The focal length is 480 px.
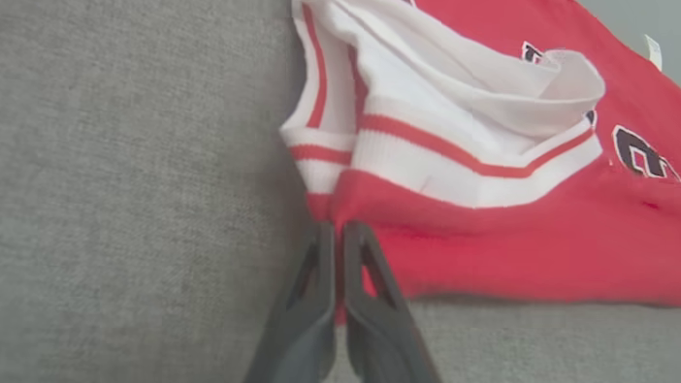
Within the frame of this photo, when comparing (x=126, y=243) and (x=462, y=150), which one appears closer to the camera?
(x=126, y=243)

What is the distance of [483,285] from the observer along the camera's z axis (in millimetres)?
158

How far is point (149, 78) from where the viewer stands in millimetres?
132

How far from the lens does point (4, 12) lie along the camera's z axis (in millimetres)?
118

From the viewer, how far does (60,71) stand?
0.12 m

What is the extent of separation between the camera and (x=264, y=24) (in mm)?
164

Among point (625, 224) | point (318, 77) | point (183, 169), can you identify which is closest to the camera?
point (183, 169)

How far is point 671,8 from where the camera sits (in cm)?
76.1

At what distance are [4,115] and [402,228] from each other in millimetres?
102

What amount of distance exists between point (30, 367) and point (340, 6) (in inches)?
5.29

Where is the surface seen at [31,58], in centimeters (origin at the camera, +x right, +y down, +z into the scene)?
(-7.6, -3.3, 11.7)

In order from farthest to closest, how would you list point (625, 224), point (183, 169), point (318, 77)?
point (625, 224), point (318, 77), point (183, 169)

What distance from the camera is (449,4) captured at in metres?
0.24

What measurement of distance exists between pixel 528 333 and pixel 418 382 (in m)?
0.12

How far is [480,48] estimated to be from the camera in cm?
16.9

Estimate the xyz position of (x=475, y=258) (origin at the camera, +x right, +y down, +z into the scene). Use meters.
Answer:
(0.046, 0.023, 0.158)

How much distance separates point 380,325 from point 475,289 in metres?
0.09

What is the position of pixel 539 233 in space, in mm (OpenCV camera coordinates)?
(79, 17, 185)

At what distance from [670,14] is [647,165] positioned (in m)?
0.67

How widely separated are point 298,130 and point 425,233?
4.9 centimetres

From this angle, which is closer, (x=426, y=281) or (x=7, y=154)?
(x=7, y=154)

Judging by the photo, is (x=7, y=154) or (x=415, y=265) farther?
(x=415, y=265)

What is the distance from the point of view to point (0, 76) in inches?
4.40
